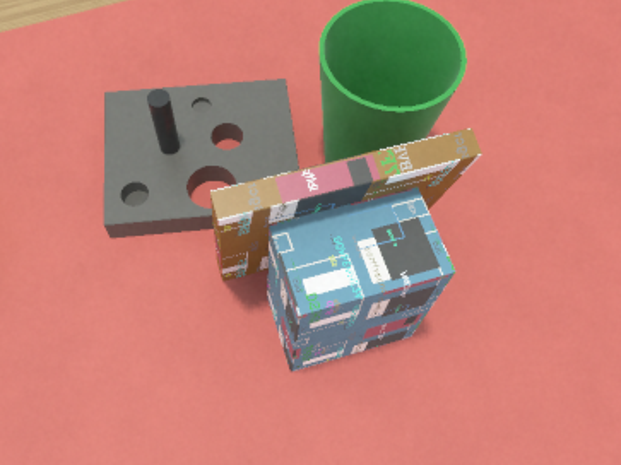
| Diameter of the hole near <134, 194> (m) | 0.019 meters |
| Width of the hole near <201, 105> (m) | 0.014 meters |
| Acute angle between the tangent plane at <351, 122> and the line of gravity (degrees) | 7° |
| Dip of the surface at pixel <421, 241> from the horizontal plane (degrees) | 0° |
